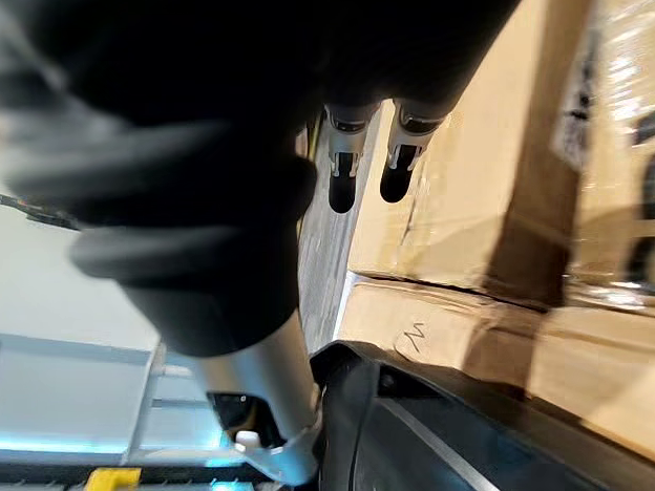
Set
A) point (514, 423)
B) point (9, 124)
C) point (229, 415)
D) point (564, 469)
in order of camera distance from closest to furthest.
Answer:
point (9, 124) < point (229, 415) < point (564, 469) < point (514, 423)

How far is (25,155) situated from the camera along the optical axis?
0.044 m

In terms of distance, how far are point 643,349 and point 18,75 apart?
17.6cm

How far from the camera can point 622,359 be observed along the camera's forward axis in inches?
4.50

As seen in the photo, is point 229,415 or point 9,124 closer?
point 9,124

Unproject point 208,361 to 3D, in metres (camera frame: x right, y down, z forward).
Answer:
(-0.024, 0.023, 0.062)

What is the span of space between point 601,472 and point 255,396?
4.45 inches

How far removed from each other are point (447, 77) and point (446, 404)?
0.138m

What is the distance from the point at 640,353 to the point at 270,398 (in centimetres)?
12.9

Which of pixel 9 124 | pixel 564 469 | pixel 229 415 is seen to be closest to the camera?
pixel 9 124

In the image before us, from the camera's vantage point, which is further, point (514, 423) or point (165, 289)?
point (514, 423)

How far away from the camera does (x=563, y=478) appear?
100 millimetres

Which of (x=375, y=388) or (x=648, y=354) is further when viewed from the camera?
(x=375, y=388)

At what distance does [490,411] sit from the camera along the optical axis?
0.130 meters

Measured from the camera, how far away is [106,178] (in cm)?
4.6

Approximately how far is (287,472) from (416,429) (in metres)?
0.109

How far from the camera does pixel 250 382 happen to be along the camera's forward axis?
68mm

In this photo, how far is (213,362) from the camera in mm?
62

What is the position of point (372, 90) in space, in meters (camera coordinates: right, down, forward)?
(0.009, -0.033, 0.070)

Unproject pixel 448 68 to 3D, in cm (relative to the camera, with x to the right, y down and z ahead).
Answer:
(2.6, -3.8, 7.0)

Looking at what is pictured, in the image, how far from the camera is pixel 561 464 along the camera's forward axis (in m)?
0.100

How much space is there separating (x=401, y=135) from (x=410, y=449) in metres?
0.162

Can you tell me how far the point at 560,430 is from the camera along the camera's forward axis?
0.125 metres
